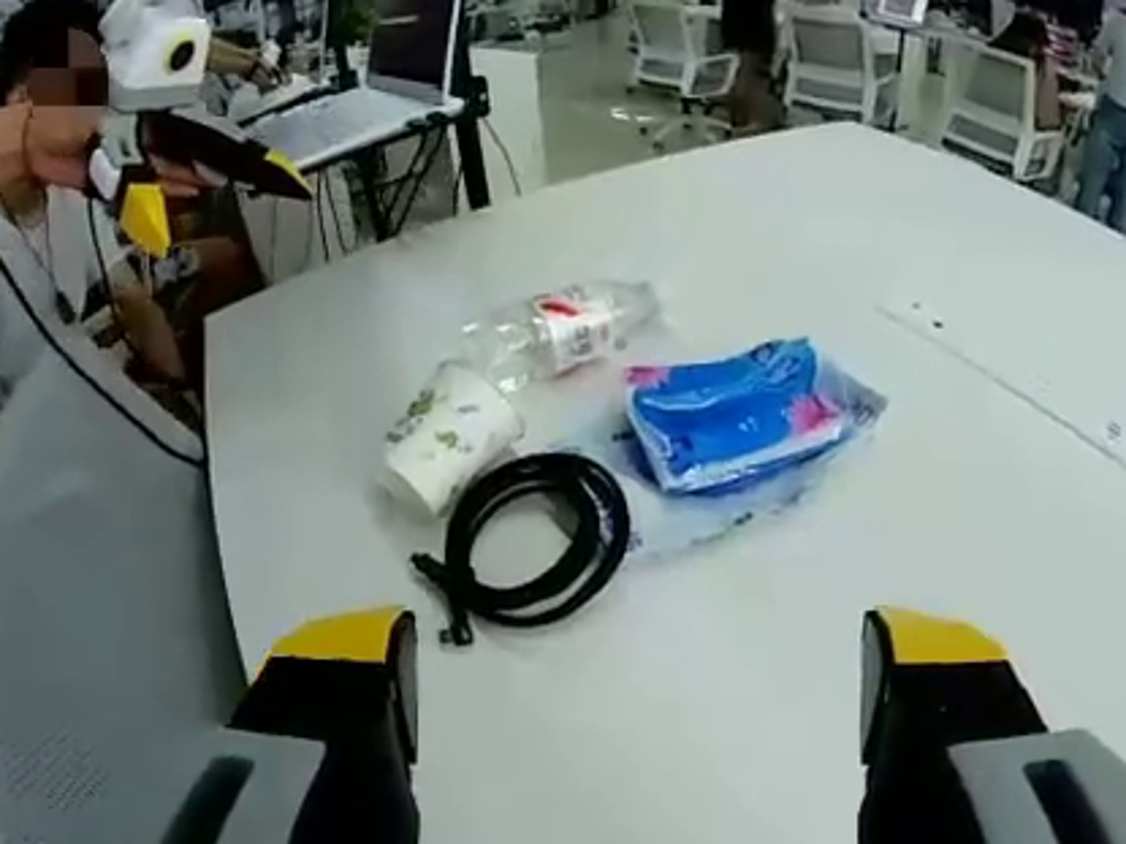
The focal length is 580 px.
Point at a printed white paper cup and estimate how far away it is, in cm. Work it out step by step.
Position in the image: (462, 424)
Edges: (407, 412), (481, 468)
Size in the image = √((481 - 407)² + (468 - 412)²) = 93 px
Actual size ≈ 5.5 cm
Depth = focal length × actual size / size in the image = 580 × 5.5 / 93 = 34.3 cm
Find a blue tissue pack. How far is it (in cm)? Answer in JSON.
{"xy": [720, 424], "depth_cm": 35.4}
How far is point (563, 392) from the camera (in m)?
0.42
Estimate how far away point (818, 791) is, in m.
0.20
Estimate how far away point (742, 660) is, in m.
0.26
